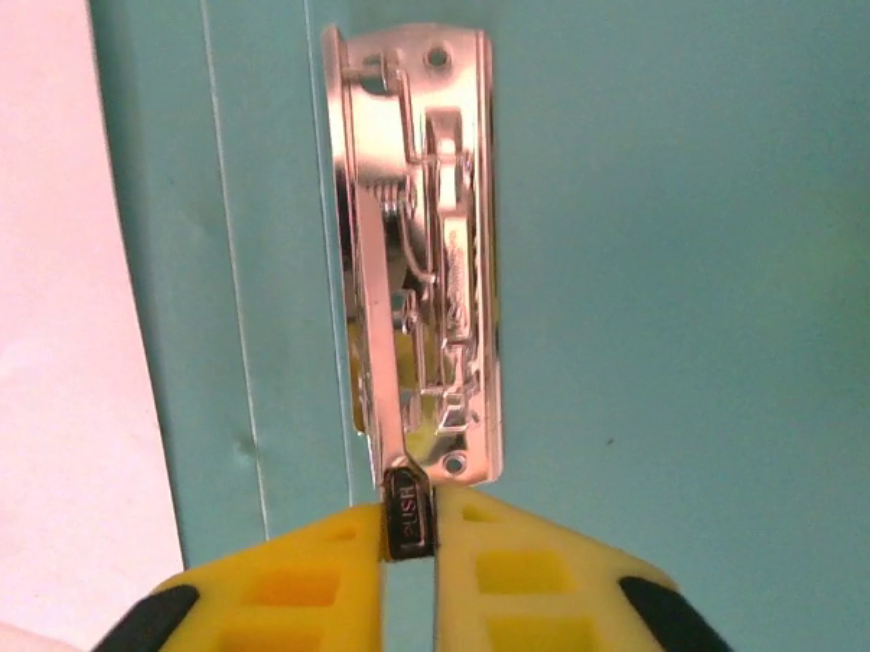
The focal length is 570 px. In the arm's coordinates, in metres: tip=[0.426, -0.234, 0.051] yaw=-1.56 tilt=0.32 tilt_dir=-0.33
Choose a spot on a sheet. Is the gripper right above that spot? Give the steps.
Sheet: pixel (33, 320)
Spot straight below the gripper: (393, 439)
Gap right in the picture ≈ -0.076 m
Gap up in the picture ≈ 0.030 m
Picture right, in the arm's axes = (cos(yaw), sin(yaw)) = (cos(-1.56), sin(-1.56)) = (0.011, -1.000)
Picture up, in the arm's axes = (-sin(yaw), cos(yaw)) = (1.000, 0.011)
Move = gap right × picture right + gap up × picture up = -0.076 × (0.011, -1.000) + 0.030 × (1.000, 0.011) = (0.029, 0.076) m
New position = tip + move = (0.426, -0.234) + (0.029, 0.076) = (0.455, -0.158) m
Distance to move = √(0.029² + 0.076²) = 0.081 m
Lined up (within 0.02 m)? 0.081 ≥ 0.02, so no
